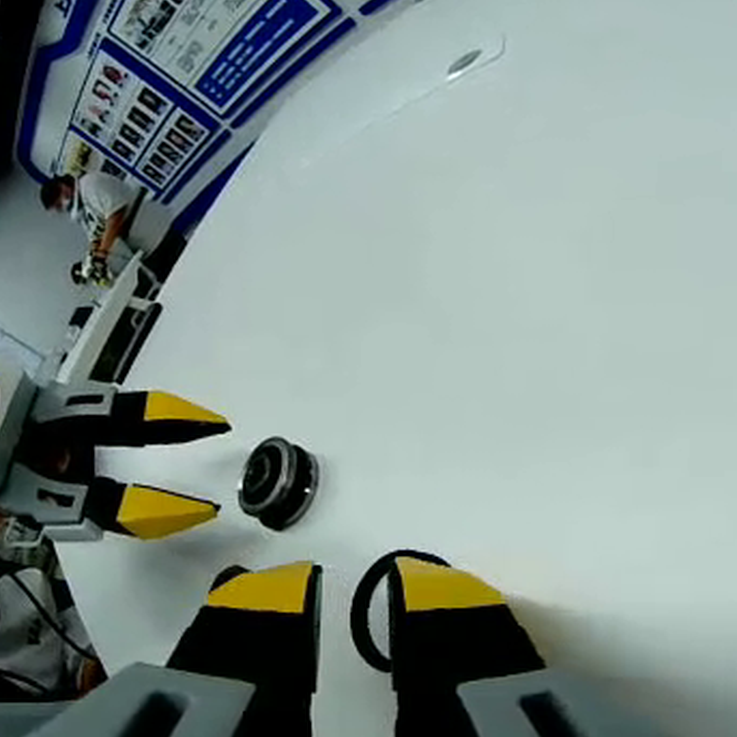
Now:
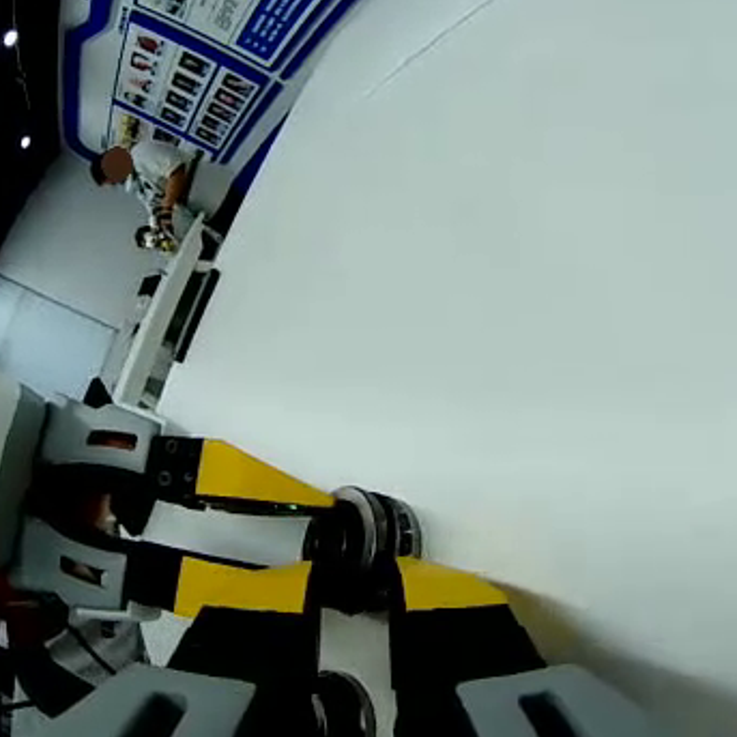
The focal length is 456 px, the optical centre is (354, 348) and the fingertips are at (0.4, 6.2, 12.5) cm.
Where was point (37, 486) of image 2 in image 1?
[23, 442]
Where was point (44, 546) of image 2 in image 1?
[25, 482]
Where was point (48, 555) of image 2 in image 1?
[28, 488]
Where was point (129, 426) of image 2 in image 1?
[97, 390]
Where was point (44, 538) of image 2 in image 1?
[25, 476]
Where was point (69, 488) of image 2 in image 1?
[50, 440]
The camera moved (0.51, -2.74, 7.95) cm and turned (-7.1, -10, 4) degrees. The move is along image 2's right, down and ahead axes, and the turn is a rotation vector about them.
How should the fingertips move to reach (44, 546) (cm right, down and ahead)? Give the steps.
In image 1: (25, 482)
Lens distortion: too large to triangulate
Depth ≈ 13.2 cm
Right of the camera ≈ -11.8 cm
Down from the camera ≈ 7.6 cm
Offset = (right, down, depth) - fingertips = (-11.8, 7.6, 13.2) - (0.4, 6.2, 12.5) = (-12.2, 1.4, 0.7) cm
If I closed now, would that point be between the fingertips? no
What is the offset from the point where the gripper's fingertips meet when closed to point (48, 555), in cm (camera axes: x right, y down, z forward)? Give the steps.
In image 1: (28, 488)
Lens distortion: too large to triangulate
Depth ≈ 13.1 cm
Right of the camera ≈ -11.6 cm
Down from the camera ≈ 7.8 cm
Offset = (right, down, depth) - fingertips = (-11.6, 7.8, 13.1) - (0.4, 6.2, 12.5) = (-12.0, 1.6, 0.6) cm
If I closed now, would that point be between the fingertips? no
